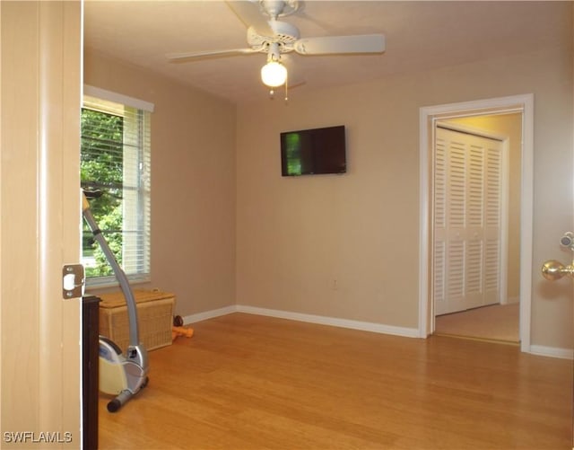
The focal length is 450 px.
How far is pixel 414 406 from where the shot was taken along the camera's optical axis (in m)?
2.76

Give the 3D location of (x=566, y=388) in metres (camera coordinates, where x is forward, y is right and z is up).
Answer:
(3.05, 1.88, -1.10)

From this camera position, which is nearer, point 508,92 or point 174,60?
point 174,60

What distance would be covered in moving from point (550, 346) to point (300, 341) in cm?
213

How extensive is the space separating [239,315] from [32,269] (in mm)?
4658

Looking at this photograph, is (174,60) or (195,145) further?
(195,145)

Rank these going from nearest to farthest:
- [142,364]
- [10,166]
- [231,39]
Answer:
[10,166]
[142,364]
[231,39]

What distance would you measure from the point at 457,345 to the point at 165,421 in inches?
109

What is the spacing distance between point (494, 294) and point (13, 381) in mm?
6305

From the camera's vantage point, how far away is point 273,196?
5371mm

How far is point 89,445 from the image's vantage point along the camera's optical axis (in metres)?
2.12

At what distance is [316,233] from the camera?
16.6 feet

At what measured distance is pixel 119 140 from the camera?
14.0ft

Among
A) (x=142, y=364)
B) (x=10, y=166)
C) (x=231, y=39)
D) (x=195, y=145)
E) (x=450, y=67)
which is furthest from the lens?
(x=195, y=145)

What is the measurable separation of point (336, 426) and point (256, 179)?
11.5ft

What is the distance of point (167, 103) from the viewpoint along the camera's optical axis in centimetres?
466

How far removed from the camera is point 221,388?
3.04m

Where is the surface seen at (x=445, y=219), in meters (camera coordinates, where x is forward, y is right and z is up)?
(5.43, 1.90, 0.06)

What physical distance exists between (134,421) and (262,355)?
1.43m

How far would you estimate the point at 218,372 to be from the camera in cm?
337

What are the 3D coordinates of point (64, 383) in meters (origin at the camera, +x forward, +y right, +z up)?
(0.87, -0.43, -0.31)

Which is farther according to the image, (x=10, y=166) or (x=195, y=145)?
(x=195, y=145)

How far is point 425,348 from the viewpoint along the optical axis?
159 inches
